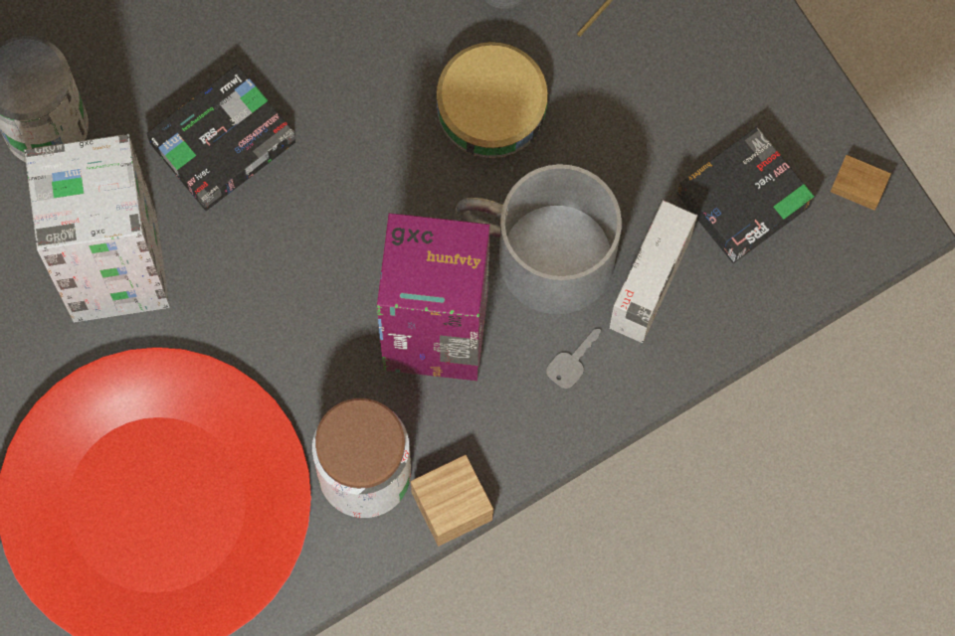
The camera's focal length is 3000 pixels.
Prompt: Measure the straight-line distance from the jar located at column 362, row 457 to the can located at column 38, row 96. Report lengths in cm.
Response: Around 36 cm.

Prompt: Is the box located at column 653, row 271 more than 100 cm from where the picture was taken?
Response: Yes.

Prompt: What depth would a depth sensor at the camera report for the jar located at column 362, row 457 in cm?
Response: Around 214 cm.

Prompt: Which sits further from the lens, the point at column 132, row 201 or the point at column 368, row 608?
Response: The point at column 368, row 608.

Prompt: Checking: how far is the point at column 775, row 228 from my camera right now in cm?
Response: Around 229 cm.

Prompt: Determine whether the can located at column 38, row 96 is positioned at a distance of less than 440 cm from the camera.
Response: Yes.

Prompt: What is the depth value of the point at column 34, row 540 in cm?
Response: Around 223 cm.

